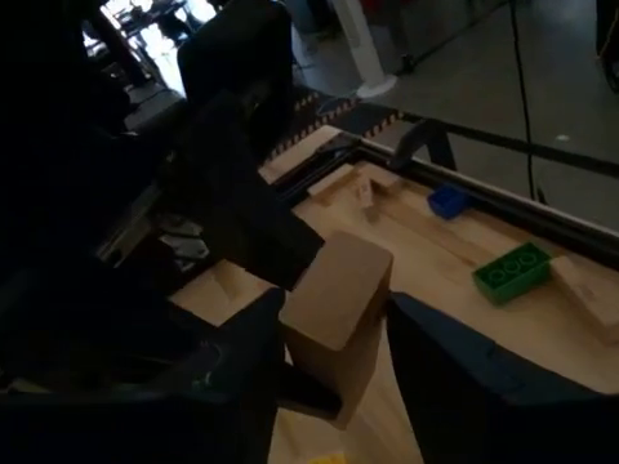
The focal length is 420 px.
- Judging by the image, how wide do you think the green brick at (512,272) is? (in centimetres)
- 4.0 cm
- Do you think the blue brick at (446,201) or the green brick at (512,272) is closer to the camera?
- The green brick
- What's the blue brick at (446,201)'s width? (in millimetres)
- 40 mm
